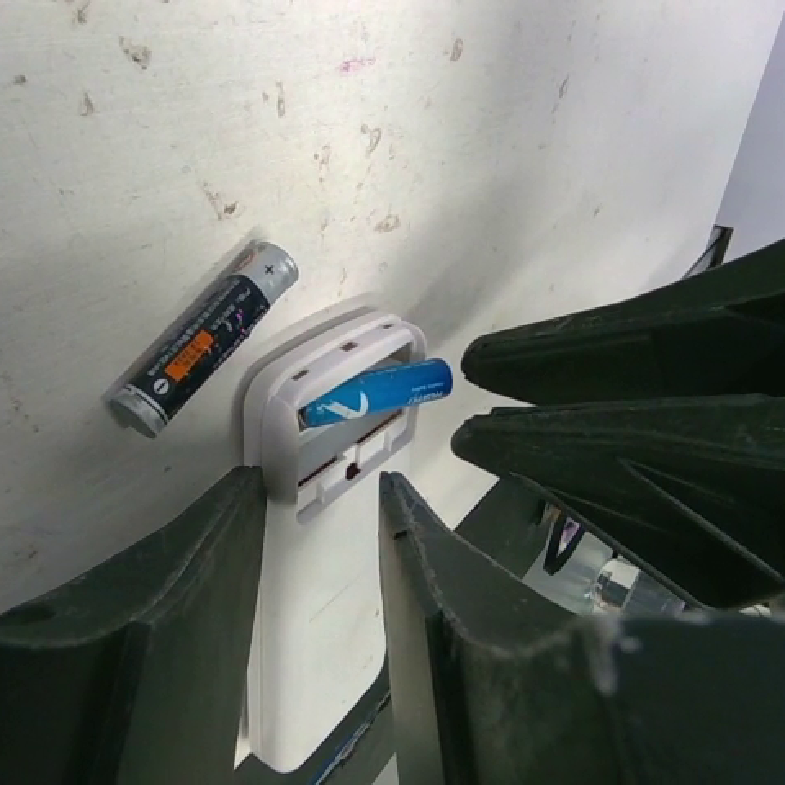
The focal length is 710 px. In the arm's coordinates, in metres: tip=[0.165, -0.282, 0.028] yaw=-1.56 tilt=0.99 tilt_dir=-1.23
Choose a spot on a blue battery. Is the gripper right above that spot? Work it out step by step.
Blue battery: at (403, 385)
Going straight down, the gripper lands at: (292, 468)
Gap right in the picture ≈ 0.031 m
Gap up in the picture ≈ 0.007 m
Picture right, in the arm's axes = (cos(yaw), sin(yaw)) = (cos(-1.56), sin(-1.56)) = (0.011, -1.000)
Picture up, in the arm's axes = (-sin(yaw), cos(yaw)) = (1.000, 0.011)
Move = gap right × picture right + gap up × picture up = 0.031 × (0.011, -1.000) + 0.007 × (1.000, 0.011) = (0.007, -0.031) m
New position = tip + move = (0.165, -0.282) + (0.007, -0.031) = (0.172, -0.313) m
Distance to move = √(0.007² + (-0.031)²) = 0.032 m
Lined up (within 0.02 m)? 0.032 ≥ 0.02, so no
